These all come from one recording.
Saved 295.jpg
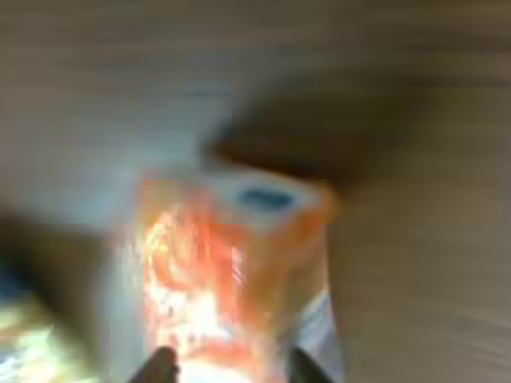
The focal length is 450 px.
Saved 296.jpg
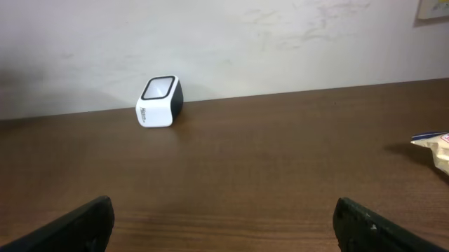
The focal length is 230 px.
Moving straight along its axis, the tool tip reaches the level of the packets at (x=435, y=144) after 19.4 centimetres.
